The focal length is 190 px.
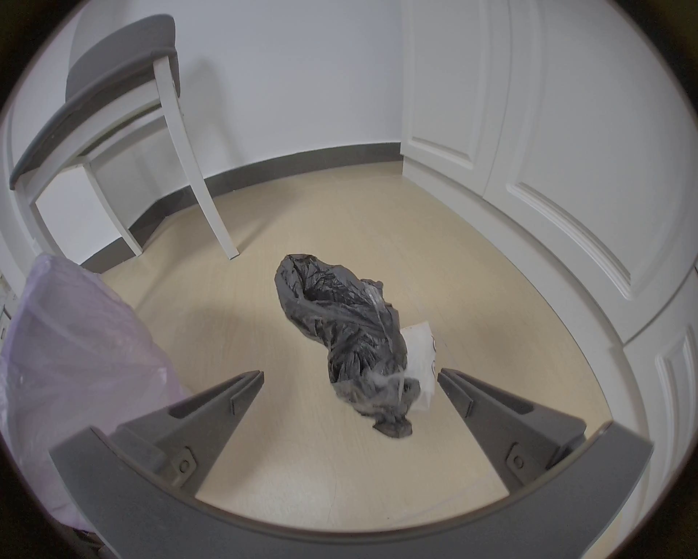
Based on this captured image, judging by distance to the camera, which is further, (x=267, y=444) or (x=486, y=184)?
(x=486, y=184)

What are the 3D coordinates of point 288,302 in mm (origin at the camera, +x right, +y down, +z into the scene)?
(-35, 13, 106)

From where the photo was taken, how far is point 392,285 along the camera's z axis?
1.029 feet

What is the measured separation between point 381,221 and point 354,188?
0.226m

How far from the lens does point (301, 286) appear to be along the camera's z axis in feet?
0.363

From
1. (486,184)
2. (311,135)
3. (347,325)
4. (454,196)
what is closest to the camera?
(347,325)

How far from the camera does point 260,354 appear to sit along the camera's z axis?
0.242 metres

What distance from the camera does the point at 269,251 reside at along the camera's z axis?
0.393 metres

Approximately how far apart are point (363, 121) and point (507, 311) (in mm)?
847

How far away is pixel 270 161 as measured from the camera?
0.668 metres

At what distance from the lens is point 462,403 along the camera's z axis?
0.068m

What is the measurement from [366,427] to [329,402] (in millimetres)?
52

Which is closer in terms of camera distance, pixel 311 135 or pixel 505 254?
pixel 505 254

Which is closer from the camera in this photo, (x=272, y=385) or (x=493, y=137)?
(x=272, y=385)

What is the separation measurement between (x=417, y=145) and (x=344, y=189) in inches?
11.03

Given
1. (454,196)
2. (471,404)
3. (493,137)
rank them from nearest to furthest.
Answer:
1. (471,404)
2. (493,137)
3. (454,196)

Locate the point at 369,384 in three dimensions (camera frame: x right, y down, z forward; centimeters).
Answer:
(1.4, 7.0, 11.7)

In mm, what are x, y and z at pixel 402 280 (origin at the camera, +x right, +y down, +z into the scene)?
(94, 1, 319)

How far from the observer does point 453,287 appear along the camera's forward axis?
0.991ft

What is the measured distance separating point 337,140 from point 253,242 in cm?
59.4

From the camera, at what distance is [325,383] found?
0.215m

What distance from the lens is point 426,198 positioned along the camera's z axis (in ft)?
1.745

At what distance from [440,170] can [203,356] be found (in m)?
0.678
